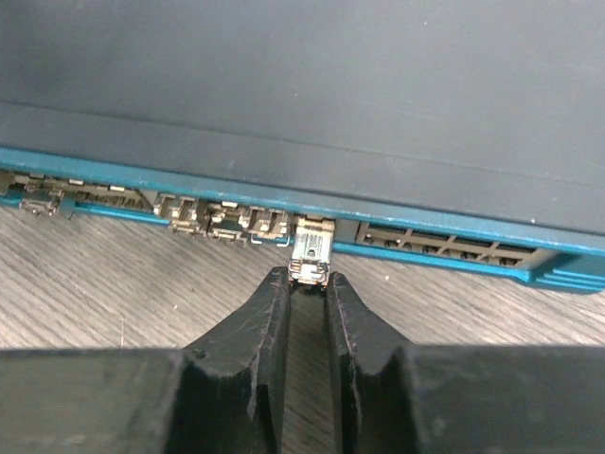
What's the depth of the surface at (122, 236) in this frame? It's 16.2 cm away.
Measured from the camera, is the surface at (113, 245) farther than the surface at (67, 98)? yes
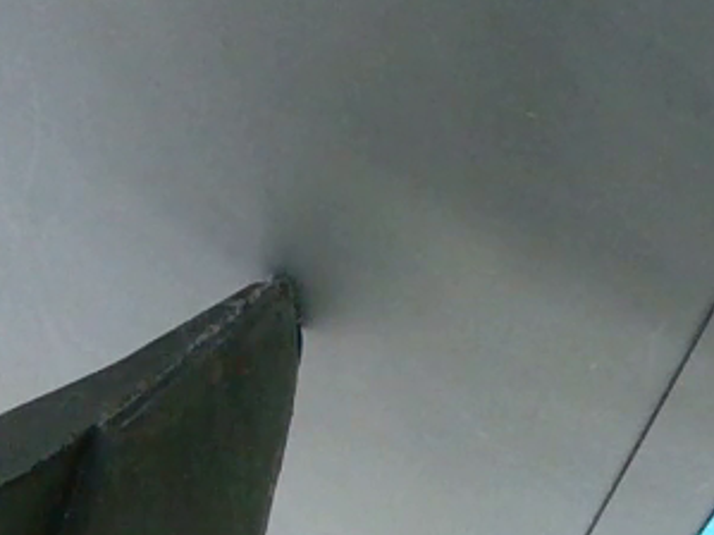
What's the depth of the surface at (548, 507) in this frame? It's 16.6 cm away.
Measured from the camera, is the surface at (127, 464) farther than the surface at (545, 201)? no
